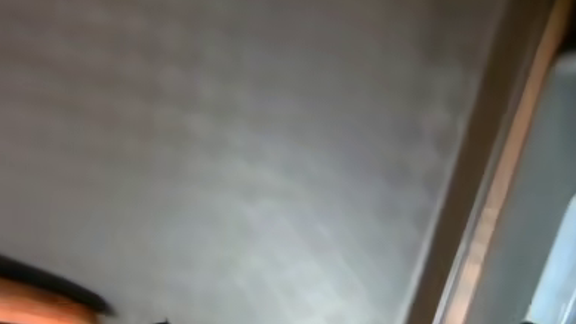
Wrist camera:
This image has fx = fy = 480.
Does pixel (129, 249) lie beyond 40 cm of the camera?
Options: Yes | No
No
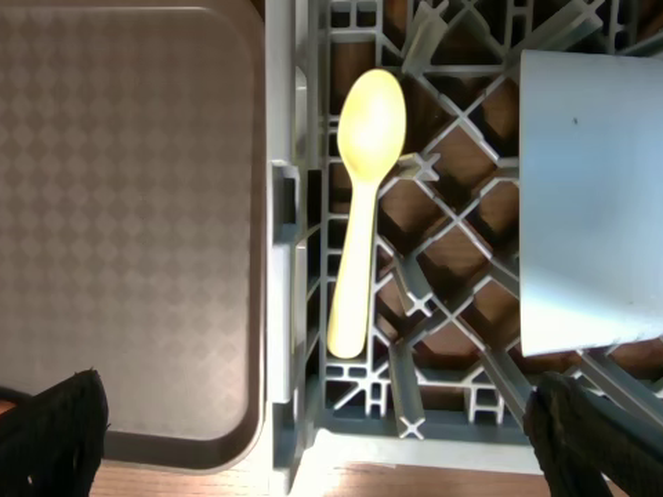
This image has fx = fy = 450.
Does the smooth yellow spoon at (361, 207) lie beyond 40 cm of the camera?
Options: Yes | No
No
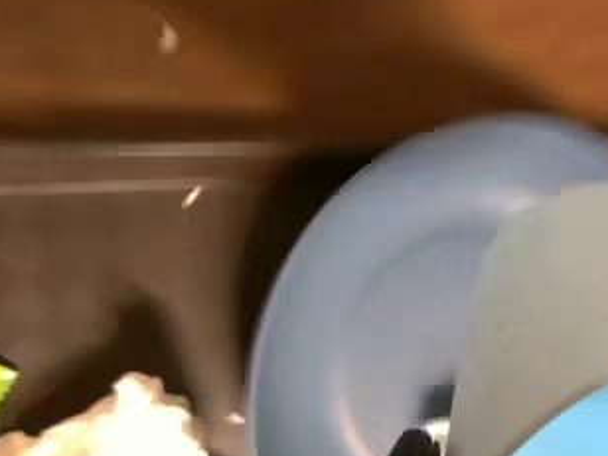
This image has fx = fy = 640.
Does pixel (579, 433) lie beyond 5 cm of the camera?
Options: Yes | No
Yes
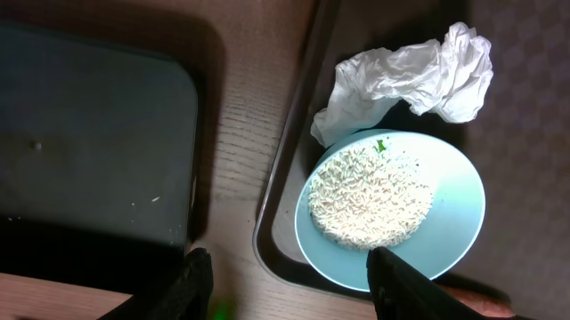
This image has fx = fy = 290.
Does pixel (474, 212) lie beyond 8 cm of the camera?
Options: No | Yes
Yes
